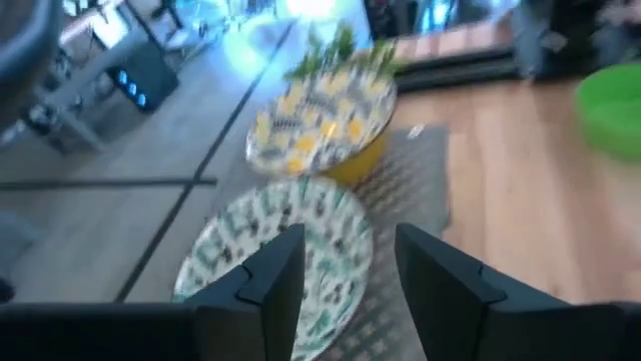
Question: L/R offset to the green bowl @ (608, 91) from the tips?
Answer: 0.322 meters to the right

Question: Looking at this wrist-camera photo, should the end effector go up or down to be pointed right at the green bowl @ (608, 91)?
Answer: Up

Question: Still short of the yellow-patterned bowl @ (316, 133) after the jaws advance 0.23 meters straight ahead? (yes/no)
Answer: No

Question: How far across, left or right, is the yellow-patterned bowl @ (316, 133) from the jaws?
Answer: 0.016 meters to the left

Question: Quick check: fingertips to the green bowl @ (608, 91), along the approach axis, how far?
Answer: 0.293 meters

